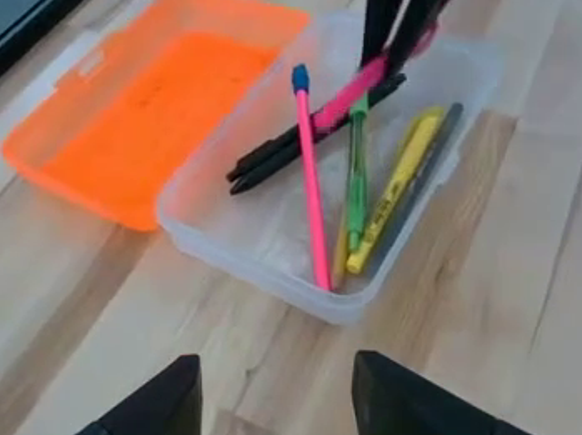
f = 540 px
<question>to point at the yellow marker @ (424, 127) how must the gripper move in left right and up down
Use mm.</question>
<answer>Right 110 mm; up 33 mm</answer>
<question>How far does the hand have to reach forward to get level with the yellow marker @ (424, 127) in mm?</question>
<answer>260 mm</answer>
